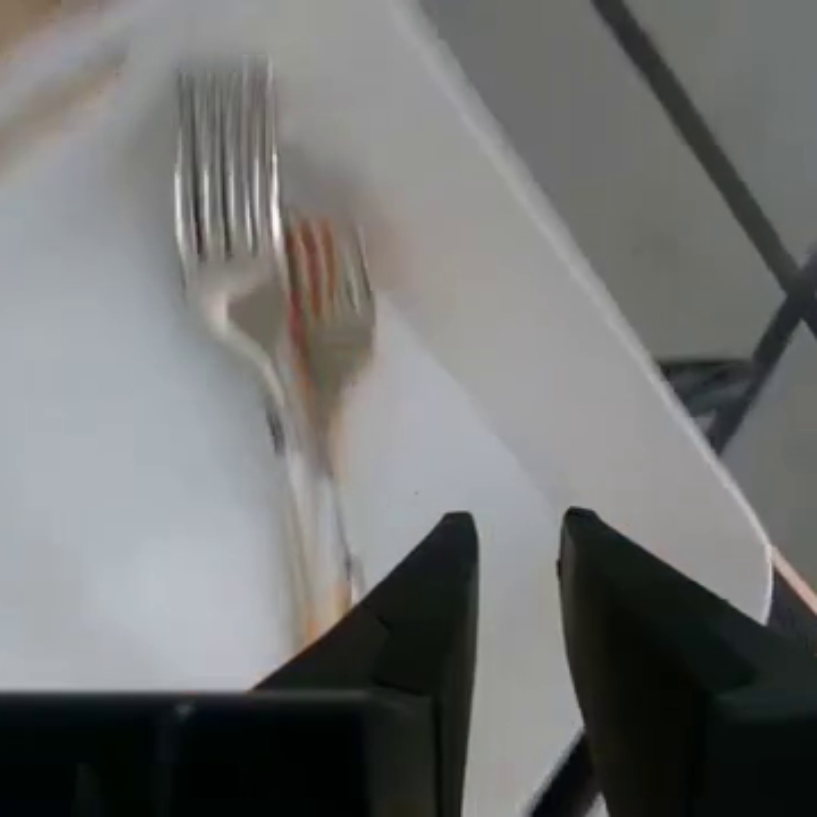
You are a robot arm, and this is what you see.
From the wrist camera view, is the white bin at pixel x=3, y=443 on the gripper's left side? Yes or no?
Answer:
Yes.
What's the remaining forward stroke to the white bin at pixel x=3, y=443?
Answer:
6.1 cm.
